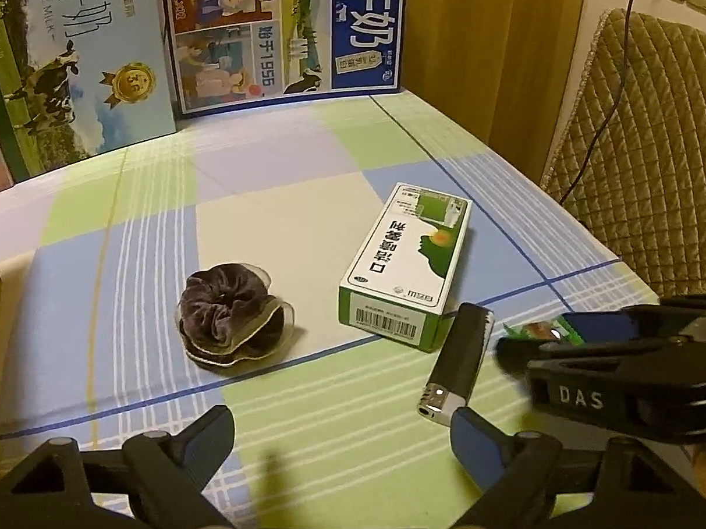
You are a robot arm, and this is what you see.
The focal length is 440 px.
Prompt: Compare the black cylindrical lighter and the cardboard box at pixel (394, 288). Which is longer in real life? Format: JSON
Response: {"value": "cardboard box"}

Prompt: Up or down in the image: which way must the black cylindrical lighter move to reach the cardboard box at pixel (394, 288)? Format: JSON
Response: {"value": "up"}

